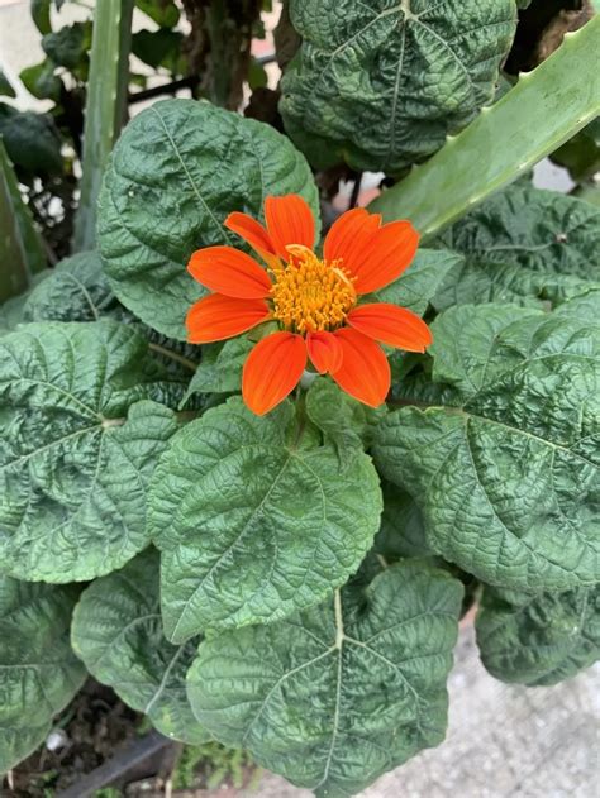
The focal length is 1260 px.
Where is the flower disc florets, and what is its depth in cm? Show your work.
Pixel: (312, 292)
Edge pixels: (274, 270), (344, 318)
Span in pixels = √((344 - 274)² + (318 - 270)²) = 85 px
Physical span ≈ 2.4 cm
Distance from the camera = focal length × physical span / span in pixels = 1260 × 2.4 / 85 = 35.6 cm
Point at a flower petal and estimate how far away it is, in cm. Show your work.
Pixel: (223, 318)
Edge pixels: (186, 325), (267, 307)
Span in pixels = √((267 - 186)² + (325 - 307)²) = 83 px
Physical span ≈ 2.3 cm
Distance from the camera = focal length × physical span / span in pixels = 1260 × 2.3 / 83 = 34.9 cm
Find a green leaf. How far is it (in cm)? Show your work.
Pixel: (256, 521)
Edge pixels: (162, 587), (365, 455)
Span in pixels = √((365 - 162)² + (587 - 455)²) = 242 px
Physical span ≈ 7.2 cm
Distance from the camera = focal length × physical span / span in pixels = 1260 × 7.2 / 242 = 37.5 cm
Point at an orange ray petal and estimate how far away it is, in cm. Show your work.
Pixel: (272, 371)
Edge pixels: (251, 409), (294, 334)
Span in pixels = √((294 - 251)² + (409 - 334)²) = 86 px
Physical span ≈ 2.3 cm
Distance from the camera = focal length × physical span / span in pixels = 1260 × 2.3 / 86 = 33.7 cm
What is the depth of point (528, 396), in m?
0.391
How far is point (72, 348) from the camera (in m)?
0.416
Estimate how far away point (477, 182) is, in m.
0.418
